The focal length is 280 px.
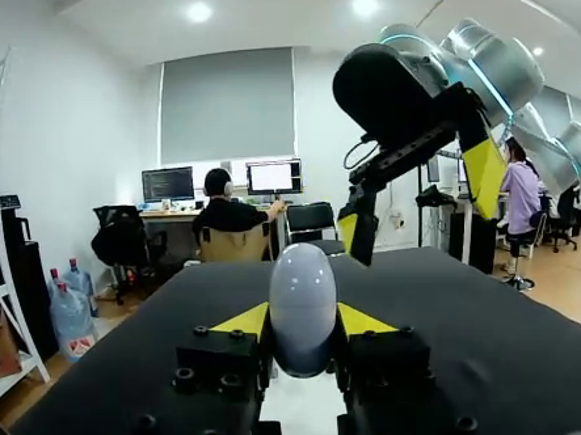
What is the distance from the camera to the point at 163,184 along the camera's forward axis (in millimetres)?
2601

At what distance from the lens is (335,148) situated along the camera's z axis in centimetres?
286.0

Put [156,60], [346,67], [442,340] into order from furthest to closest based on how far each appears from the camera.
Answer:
[156,60]
[442,340]
[346,67]

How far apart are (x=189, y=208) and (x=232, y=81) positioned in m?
1.461

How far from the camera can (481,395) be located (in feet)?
0.578

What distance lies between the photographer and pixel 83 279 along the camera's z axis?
159.7cm

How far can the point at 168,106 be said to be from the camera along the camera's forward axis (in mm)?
2764

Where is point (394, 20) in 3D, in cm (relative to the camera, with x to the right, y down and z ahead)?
(97.1, -186.7, 199.4)

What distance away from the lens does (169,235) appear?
2.593m

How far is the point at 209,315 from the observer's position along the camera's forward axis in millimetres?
417

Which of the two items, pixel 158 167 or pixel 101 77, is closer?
pixel 101 77

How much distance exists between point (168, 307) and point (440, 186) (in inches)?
116.47

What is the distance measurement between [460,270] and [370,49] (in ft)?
1.657

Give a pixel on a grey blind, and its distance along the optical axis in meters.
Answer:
[226,104], 2.766 meters

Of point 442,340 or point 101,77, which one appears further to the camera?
point 101,77

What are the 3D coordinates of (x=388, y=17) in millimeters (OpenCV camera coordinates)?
(904, -1858, 1958)

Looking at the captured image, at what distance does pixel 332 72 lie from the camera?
2.747m

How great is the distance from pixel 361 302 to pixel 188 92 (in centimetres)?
305.8
